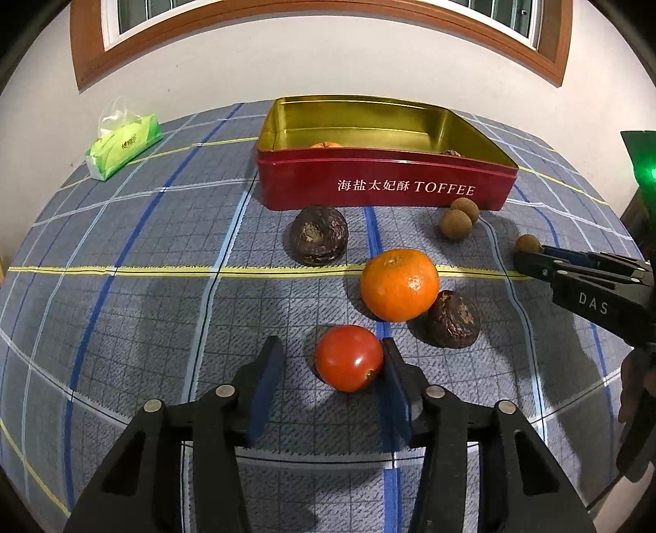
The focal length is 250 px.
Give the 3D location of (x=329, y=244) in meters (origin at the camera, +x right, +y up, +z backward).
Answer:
(0.000, 0.020, -0.148)

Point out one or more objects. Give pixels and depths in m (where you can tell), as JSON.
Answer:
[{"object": "red tomato", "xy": [349, 358], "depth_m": 0.101}, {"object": "plaid tablecloth", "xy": [123, 328], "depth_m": 0.129}, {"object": "green tissue pack", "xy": [123, 146]}]

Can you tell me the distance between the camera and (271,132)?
0.752ft

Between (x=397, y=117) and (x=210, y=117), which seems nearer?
(x=397, y=117)

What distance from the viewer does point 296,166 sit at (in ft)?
0.539

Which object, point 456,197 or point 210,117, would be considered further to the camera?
point 210,117

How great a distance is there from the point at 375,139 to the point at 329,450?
1.047 ft

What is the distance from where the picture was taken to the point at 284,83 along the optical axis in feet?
1.598

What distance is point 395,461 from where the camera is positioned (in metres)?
0.094

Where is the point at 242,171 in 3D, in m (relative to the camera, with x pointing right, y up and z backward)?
(-0.090, 0.109, -0.233)

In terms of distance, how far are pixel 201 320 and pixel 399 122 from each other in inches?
13.32

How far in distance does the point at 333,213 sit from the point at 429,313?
8.1 centimetres

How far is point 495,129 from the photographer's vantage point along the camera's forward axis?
0.407m

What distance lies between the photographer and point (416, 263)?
0.396 feet

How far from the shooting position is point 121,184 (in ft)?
0.796

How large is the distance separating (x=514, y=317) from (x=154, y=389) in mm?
234

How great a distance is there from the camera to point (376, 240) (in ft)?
0.576
